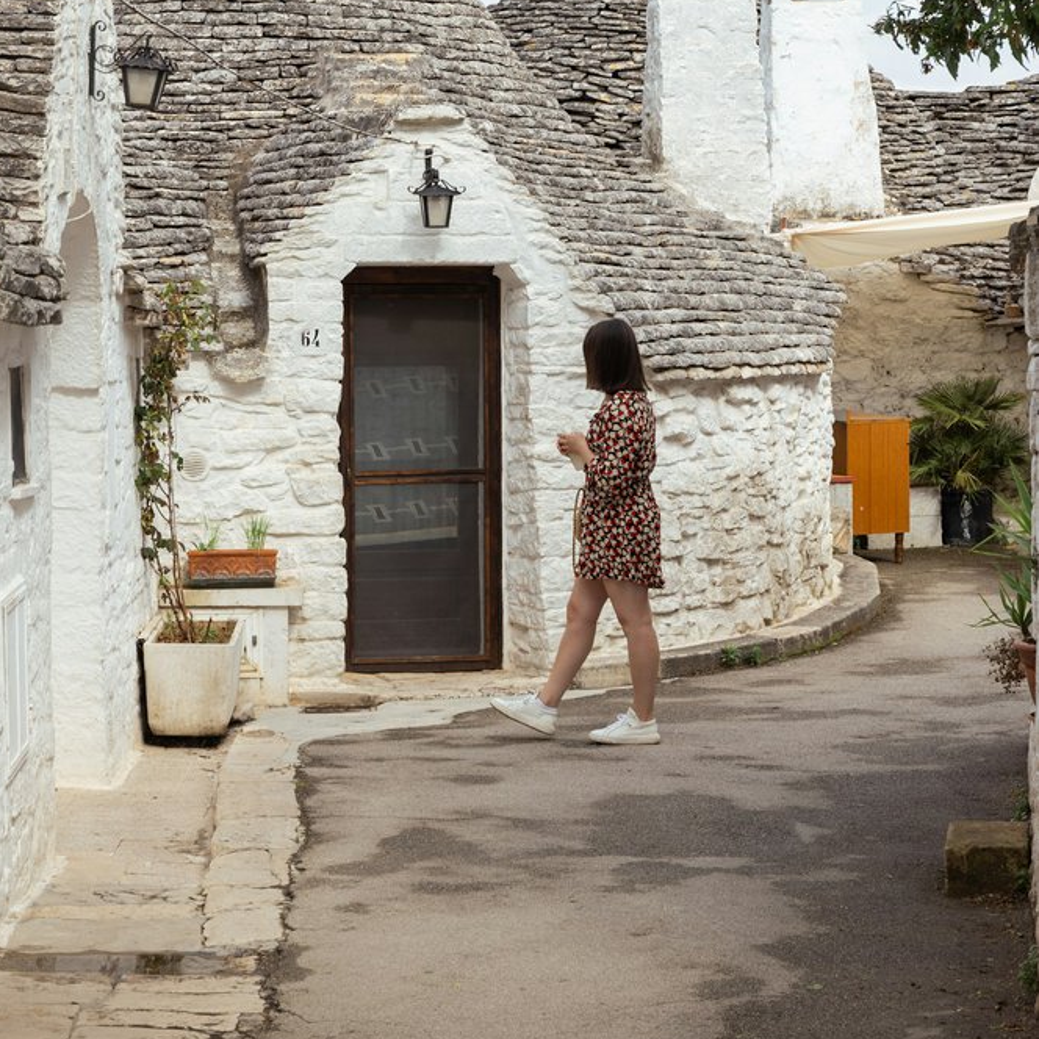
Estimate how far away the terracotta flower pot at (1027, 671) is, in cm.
590.6
